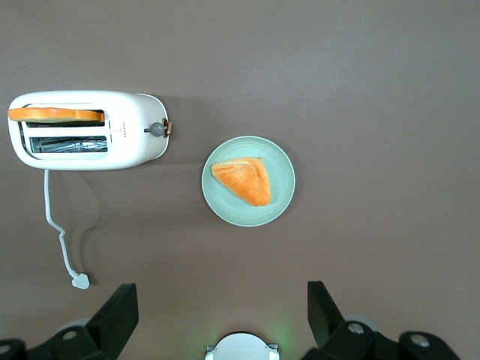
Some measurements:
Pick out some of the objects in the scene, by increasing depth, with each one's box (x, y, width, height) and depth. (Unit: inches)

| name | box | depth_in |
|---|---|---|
| bread slice | [8, 107, 96, 16] | 15.6 |
| white toaster | [8, 91, 164, 79] | 18.1 |
| bread slice | [212, 158, 59, 48] | 23.3 |
| light green plate | [202, 136, 94, 90] | 25.4 |

